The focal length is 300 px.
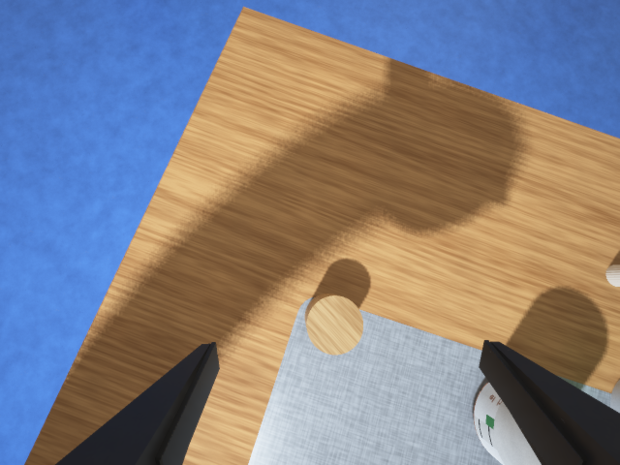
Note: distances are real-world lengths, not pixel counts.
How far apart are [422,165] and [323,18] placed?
4.282ft

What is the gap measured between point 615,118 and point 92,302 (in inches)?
85.48

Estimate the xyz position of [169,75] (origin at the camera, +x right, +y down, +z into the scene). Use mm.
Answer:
(-564, -630, 1189)

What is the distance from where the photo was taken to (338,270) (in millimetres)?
255

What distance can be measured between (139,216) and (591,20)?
209.2 cm

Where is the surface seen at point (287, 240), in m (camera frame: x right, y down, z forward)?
(-0.020, 0.007, 0.258)

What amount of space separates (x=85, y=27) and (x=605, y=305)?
5.758 feet

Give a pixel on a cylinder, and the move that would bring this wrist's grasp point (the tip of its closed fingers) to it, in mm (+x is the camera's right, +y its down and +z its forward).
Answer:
[333,324], offset (4, 23, 105)

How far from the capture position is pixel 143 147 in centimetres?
113.3

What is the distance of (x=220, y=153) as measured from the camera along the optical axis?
0.268m

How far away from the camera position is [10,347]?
993mm

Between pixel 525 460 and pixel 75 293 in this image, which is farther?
pixel 75 293

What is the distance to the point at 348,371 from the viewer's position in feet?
0.792

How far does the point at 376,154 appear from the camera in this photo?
0.275 meters

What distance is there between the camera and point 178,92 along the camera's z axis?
3.865 ft

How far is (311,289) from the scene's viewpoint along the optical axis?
25.1cm

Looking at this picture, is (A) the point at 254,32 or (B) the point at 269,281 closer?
(B) the point at 269,281

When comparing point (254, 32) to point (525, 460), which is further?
point (254, 32)
